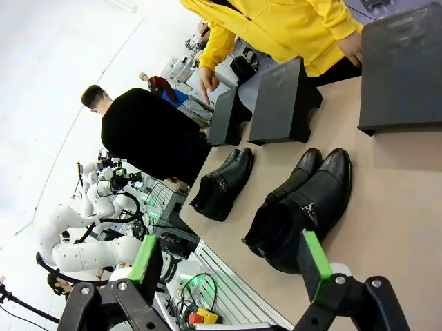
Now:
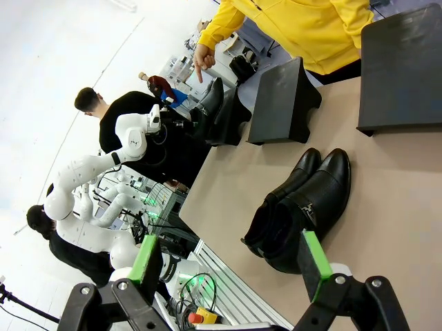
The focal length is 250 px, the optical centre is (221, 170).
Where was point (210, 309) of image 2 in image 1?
[210, 309]
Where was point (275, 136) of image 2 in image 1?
[276, 135]
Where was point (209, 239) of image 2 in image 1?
[210, 240]
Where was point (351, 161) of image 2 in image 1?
[352, 160]
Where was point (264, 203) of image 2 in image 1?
[264, 203]
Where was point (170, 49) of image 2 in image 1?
[171, 49]
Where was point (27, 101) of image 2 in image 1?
[27, 101]
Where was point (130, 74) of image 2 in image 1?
[130, 74]
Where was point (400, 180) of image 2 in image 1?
[401, 179]
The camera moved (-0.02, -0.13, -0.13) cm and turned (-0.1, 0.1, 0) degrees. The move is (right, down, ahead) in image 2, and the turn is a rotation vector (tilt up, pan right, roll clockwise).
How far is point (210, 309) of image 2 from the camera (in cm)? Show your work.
Same point in image 1: (210, 309)
Lens distortion: too large to triangulate
Estimated depth ≈ 85.0 cm
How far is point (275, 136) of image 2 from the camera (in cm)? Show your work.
Same point in image 1: (276, 135)
Lens distortion: small
With the camera's turn undone = (276, 135) rotated by (0.1, -0.1, 0) degrees = (276, 135)
Disparity in x = 276 − 275 = 1 px, too small to triangulate
Estimated depth ≈ 66.6 cm
